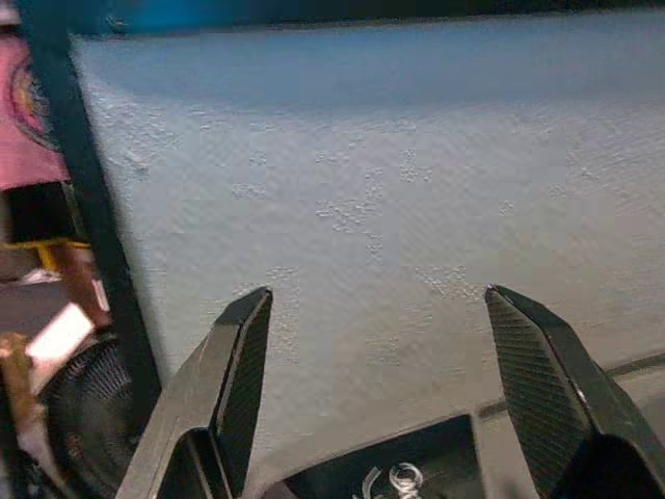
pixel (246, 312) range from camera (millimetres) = 93
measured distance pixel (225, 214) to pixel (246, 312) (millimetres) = 171
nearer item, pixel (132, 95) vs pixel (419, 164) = pixel (132, 95)
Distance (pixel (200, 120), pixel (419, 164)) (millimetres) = 134
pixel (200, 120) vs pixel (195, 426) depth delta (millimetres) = 170
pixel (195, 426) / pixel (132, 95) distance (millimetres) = 213
